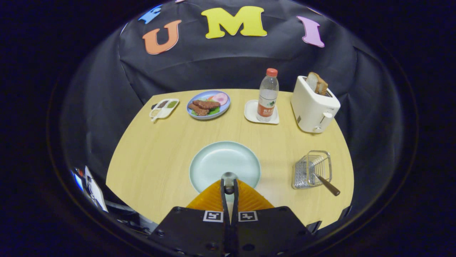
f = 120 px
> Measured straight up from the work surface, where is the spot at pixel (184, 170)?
Roughly 0.0 in.
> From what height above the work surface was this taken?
Roughly 13.1 in.
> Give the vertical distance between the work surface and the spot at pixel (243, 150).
Roughly 0.7 in.
